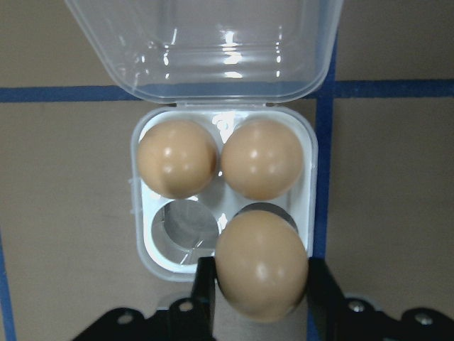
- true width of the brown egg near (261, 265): 0.040 meters
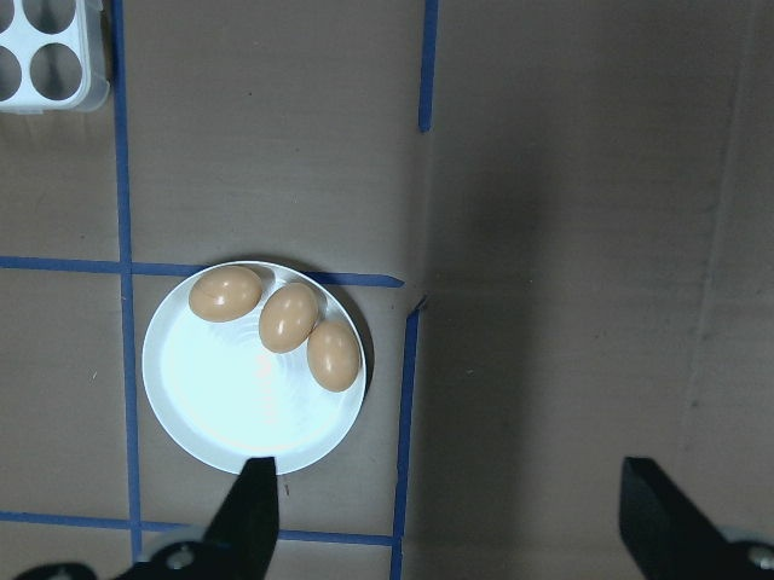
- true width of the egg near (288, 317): 0.055 meters
